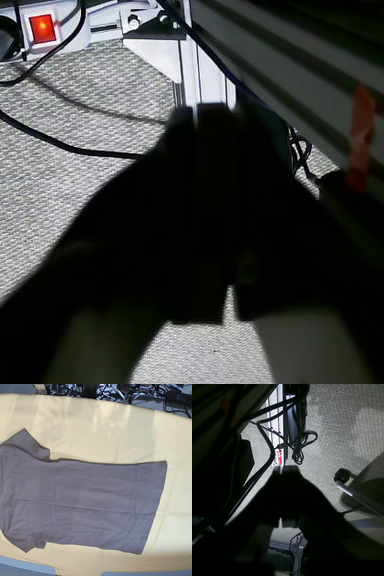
- camera-to-surface at (x=101, y=79) distance: 58.8 cm
- distance the surface at (x=69, y=99) to the surface at (x=226, y=11): 29.1 cm
- the surface at (x=69, y=99)-the surface at (x=29, y=49) closer to camera: the surface at (x=29, y=49)
- estimated depth of the surface at (x=3, y=171): 62.2 cm
